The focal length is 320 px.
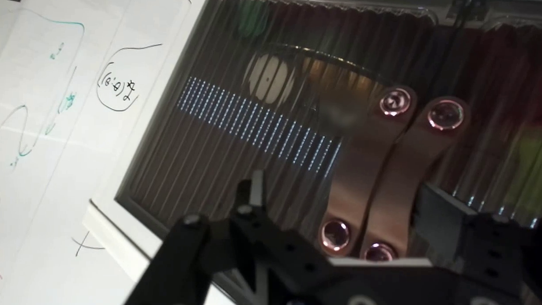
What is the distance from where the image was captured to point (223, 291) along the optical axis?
192 millimetres

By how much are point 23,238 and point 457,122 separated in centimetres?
109.6

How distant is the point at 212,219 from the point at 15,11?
5.369 ft

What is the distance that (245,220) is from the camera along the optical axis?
117mm

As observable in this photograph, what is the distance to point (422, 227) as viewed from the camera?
0.460ft

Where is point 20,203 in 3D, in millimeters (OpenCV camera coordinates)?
(-725, 147, 942)

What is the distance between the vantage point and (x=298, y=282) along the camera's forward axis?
8.2 centimetres

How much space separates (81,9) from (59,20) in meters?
0.133

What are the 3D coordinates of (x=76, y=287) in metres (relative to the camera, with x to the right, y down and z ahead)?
(-0.440, 0.305, 0.736)

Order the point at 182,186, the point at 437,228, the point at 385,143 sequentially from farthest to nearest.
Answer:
the point at 182,186, the point at 385,143, the point at 437,228

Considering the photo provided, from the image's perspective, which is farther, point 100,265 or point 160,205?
point 100,265

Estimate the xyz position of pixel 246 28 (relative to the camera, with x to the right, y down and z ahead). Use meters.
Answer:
(-0.018, -0.091, 0.238)

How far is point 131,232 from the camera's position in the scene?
244 millimetres

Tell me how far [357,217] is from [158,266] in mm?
104

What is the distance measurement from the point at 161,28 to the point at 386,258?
77.0 centimetres

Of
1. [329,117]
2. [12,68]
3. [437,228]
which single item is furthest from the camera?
[12,68]

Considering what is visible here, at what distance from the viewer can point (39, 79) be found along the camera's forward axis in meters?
1.051

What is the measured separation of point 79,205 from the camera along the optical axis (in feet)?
2.594

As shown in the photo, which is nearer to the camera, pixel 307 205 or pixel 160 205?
pixel 307 205

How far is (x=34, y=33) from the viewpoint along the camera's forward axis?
116.3 centimetres

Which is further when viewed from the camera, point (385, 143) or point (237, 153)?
point (237, 153)

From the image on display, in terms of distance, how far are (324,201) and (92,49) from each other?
95.4 centimetres

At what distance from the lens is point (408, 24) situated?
17.7 cm
